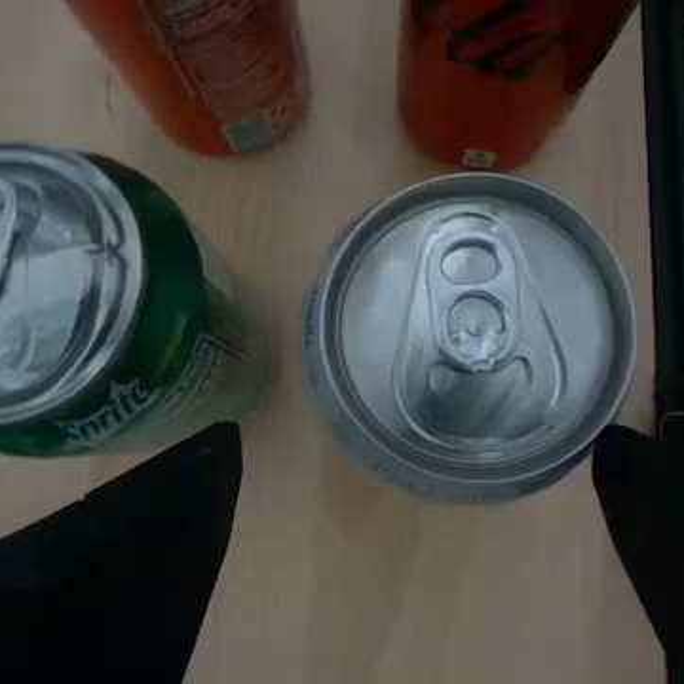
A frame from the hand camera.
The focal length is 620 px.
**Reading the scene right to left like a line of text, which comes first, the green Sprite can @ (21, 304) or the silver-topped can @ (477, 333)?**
The silver-topped can

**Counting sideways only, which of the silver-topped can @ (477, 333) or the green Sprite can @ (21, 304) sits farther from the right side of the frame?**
The green Sprite can

